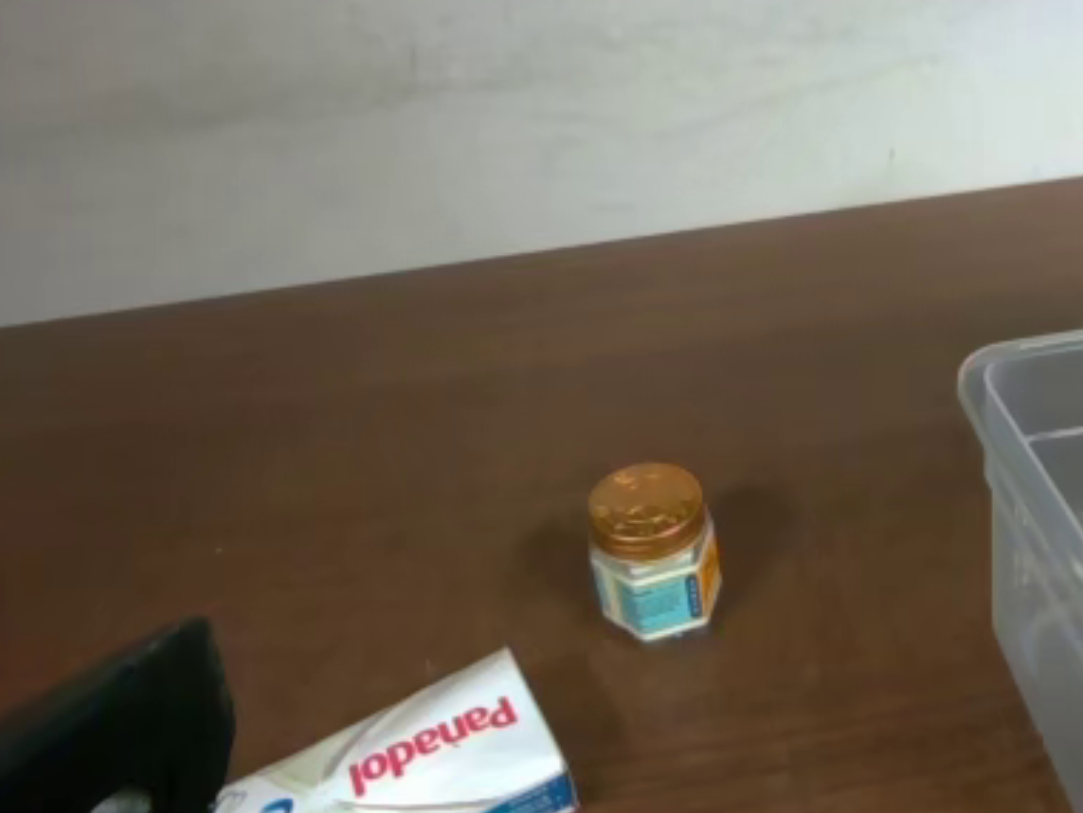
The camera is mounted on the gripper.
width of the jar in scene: 4.3 centimetres.
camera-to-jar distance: 30.7 centimetres.
